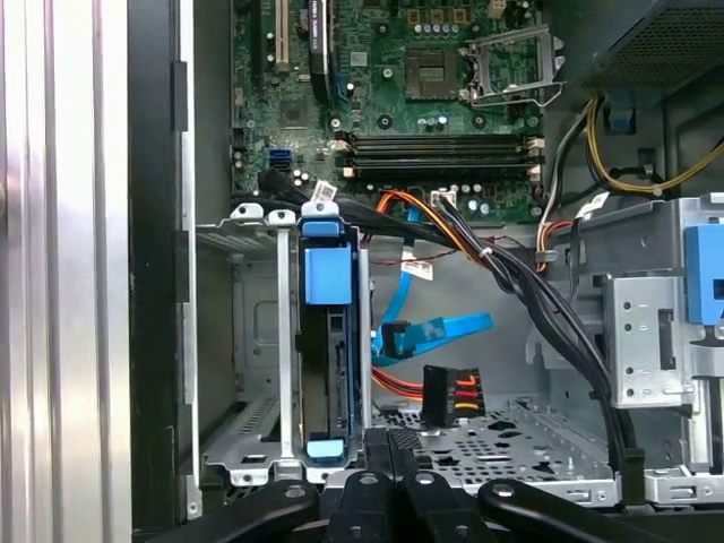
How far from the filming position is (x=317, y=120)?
1.156 feet

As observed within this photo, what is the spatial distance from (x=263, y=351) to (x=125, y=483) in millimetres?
156

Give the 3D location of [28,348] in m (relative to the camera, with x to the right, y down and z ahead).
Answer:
(-0.270, 0.059, 0.362)

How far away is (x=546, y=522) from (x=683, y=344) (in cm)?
15.7

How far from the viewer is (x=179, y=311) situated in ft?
0.642

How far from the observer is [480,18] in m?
0.356

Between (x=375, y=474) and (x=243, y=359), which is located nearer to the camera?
(x=375, y=474)

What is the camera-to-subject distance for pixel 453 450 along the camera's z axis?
10.43 inches

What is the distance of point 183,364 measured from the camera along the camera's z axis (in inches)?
7.73

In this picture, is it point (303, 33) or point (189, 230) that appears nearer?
point (189, 230)

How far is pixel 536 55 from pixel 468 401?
0.928ft

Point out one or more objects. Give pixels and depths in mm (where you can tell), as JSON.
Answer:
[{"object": "black power plug", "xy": [450, 396], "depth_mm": 183}, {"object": "loose blue data cable", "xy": [437, 329]}, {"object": "grey drive cage", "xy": [256, 339], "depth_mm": 361}, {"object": "disk", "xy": [327, 351], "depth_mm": 213}]

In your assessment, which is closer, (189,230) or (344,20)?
(189,230)

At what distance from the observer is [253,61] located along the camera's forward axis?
13.73 inches

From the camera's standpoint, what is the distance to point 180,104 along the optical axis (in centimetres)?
19.8

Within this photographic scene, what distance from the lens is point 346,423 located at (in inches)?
8.42

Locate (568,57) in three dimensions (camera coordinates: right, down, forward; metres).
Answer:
(0.152, -0.159, 0.322)

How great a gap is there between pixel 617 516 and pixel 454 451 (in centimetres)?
8.9
